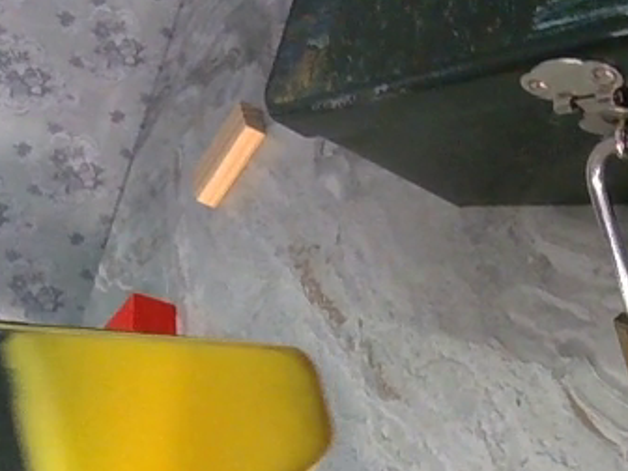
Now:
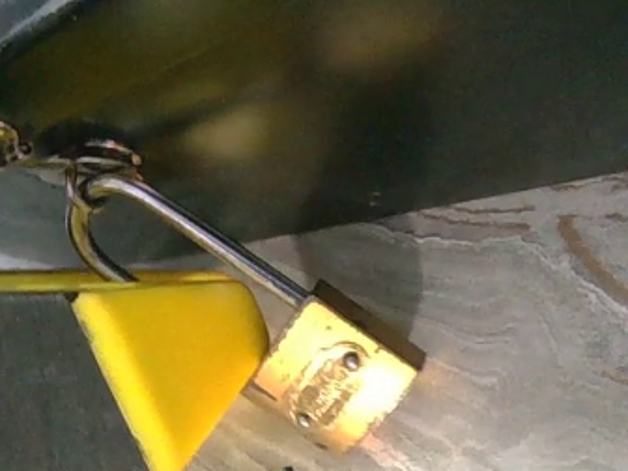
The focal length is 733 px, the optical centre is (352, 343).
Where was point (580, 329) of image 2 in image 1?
out of view
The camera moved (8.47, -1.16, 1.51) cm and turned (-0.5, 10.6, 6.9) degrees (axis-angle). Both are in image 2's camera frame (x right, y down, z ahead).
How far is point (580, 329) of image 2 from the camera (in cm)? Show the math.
Match in image 1: out of view, so can't triangulate
Depth ~ 12.7 cm
